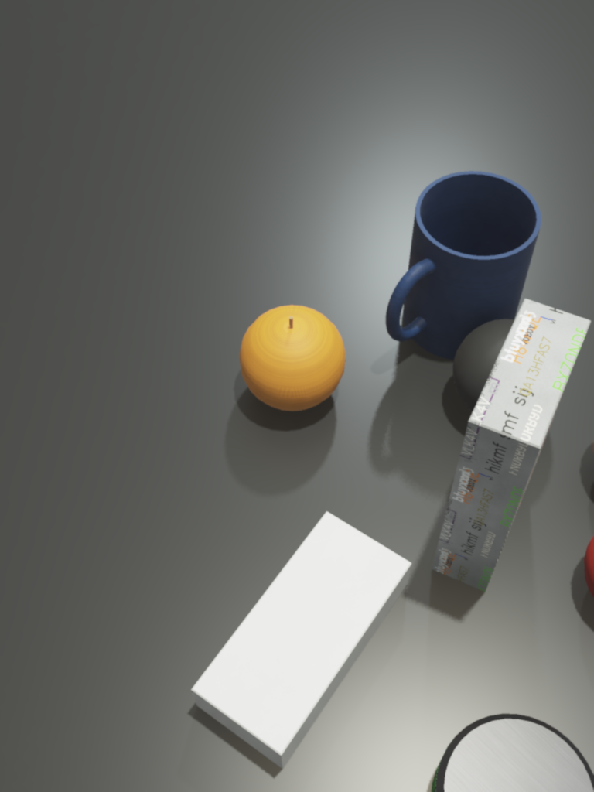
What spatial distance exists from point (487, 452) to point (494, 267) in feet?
0.599

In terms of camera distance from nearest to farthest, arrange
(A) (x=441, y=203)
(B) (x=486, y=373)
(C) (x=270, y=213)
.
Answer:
1. (B) (x=486, y=373)
2. (A) (x=441, y=203)
3. (C) (x=270, y=213)

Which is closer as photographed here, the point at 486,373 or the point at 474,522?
the point at 474,522

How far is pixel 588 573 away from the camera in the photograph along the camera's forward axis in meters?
0.549

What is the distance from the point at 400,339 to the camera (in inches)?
25.62

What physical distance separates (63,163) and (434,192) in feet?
1.153

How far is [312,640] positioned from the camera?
0.528m

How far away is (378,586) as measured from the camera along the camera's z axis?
54.6 cm

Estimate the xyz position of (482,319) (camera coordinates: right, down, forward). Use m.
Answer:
(0.129, -0.053, 0.641)

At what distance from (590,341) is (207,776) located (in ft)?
1.336

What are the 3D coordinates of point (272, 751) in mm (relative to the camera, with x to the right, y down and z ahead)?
(-13, 192, 499)

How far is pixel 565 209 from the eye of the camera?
76.7cm

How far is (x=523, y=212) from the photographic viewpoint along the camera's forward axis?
63.6cm

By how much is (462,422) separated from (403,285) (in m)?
0.111

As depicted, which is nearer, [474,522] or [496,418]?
[496,418]

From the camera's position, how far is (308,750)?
0.524 m

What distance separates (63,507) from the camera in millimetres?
615
